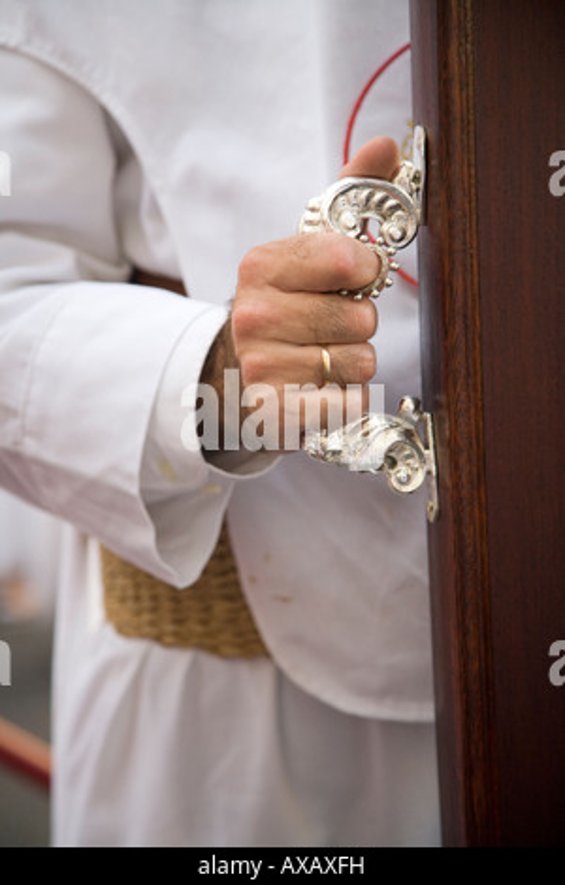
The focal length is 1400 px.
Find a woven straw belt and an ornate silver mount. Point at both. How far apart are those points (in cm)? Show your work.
Woven straw belt: pixel (191, 605), depth ≈ 69.4 cm
Ornate silver mount: pixel (394, 232), depth ≈ 50.0 cm
Difference in the image plane ≈ 17.7 cm
Depth difference = 69.4 - 50.0 = 19.4 cm
Distance = sqrt(difference in the image plane^2 + depth difference^2) = sqrt(17.7^2 + 19.4^2) = 26.3 cm
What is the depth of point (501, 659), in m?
0.494
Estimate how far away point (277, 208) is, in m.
0.628
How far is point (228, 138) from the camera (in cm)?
63.7
